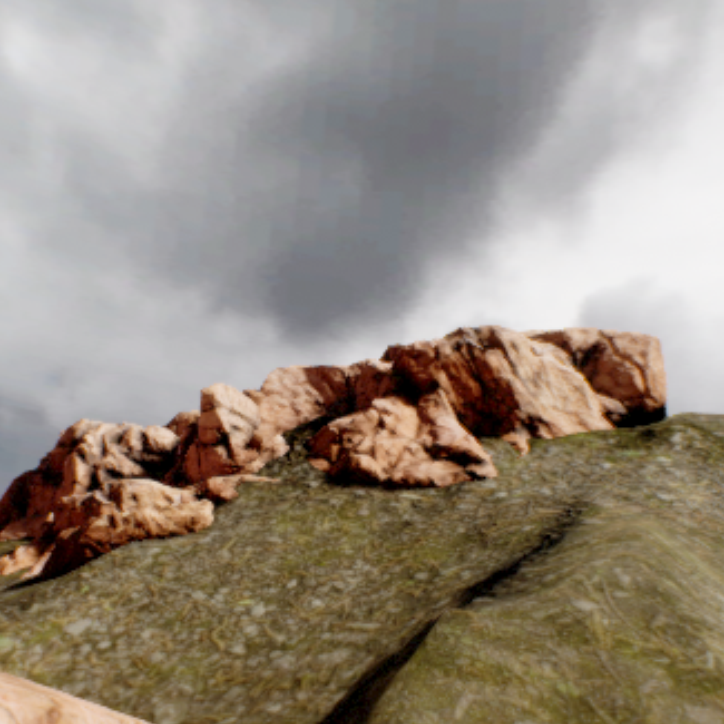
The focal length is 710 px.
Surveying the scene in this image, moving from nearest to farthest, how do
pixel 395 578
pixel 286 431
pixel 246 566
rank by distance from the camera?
pixel 395 578, pixel 246 566, pixel 286 431

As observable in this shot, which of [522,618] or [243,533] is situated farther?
[243,533]

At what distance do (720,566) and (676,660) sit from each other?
14.5 metres

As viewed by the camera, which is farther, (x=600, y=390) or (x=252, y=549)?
(x=600, y=390)

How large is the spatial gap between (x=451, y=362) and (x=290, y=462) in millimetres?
16301

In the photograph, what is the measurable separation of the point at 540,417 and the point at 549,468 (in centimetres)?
986

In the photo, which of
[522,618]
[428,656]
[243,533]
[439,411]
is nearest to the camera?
[428,656]

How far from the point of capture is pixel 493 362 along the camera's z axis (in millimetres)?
62229

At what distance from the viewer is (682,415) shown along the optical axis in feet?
214

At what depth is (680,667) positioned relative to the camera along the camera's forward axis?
731 inches

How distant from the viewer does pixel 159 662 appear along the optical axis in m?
30.3

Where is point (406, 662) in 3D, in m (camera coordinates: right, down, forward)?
(1.21, 8.29, 18.51)

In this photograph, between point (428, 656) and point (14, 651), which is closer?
point (428, 656)

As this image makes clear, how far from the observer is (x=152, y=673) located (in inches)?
1154

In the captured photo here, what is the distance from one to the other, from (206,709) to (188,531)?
68.1 feet

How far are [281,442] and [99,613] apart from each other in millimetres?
29426

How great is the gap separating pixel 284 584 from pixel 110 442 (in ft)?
121

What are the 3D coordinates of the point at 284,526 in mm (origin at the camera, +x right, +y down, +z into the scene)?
(-5162, 11056, 45480)

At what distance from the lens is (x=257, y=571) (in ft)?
129

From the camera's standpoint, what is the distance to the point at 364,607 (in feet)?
110

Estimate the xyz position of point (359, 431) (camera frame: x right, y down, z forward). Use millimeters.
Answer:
(-263, 6030, 57926)

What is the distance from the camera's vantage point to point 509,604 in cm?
2219

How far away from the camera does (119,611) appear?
114ft
